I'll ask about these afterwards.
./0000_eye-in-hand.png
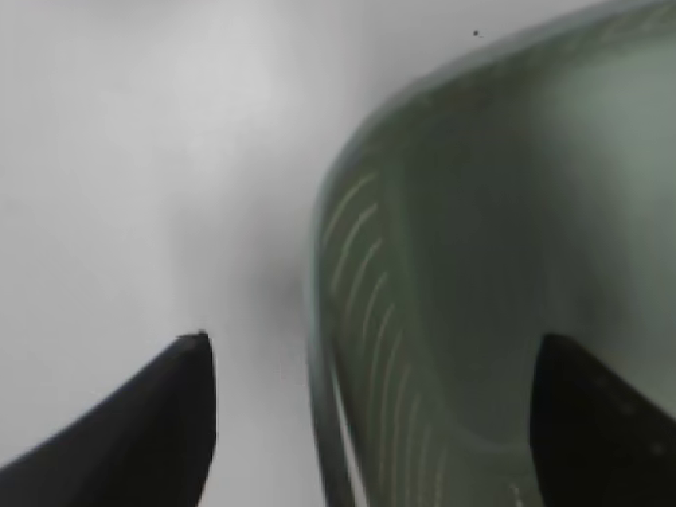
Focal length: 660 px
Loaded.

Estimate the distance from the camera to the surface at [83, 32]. Looks like 0.181 m.
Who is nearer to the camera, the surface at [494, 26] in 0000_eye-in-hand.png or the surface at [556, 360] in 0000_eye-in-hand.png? The surface at [556, 360] in 0000_eye-in-hand.png is nearer the lens.
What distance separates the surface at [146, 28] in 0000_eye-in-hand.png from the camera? 0.182 m from the camera.
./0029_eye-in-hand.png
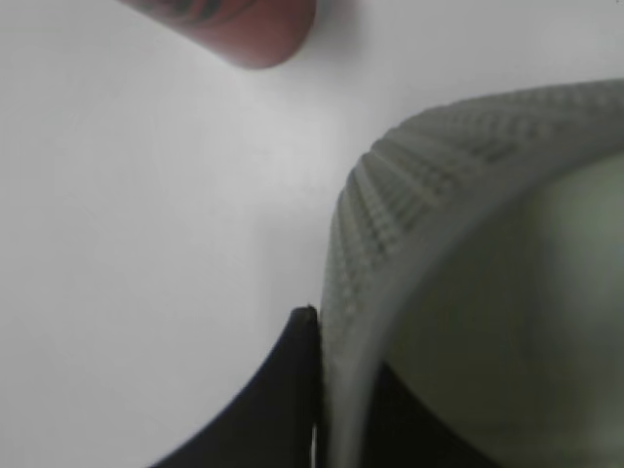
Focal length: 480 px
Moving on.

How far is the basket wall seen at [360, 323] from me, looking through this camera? About 0.100 m from the camera.
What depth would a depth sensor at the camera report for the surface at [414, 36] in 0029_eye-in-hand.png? Looks like 0.220 m.
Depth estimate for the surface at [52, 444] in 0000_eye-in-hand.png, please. Roughly 0.085 m from the viewpoint.
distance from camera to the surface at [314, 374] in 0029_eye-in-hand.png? The depth is 0.096 m.
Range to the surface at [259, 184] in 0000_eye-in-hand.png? It's roughly 0.198 m from the lens.
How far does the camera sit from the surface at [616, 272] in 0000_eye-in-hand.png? Estimated at 0.183 m.
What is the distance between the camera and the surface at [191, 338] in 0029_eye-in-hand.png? I'd estimate 0.255 m.
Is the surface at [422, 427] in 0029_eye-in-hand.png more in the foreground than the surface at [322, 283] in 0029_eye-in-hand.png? yes
